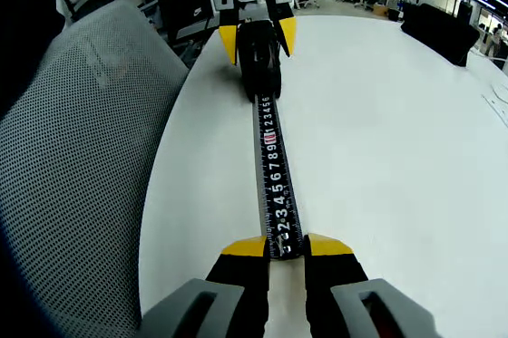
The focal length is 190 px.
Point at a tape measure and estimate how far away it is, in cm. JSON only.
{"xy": [278, 204], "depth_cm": 13.4}
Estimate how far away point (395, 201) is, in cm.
13.3
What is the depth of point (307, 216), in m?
0.135
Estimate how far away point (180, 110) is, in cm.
23.1
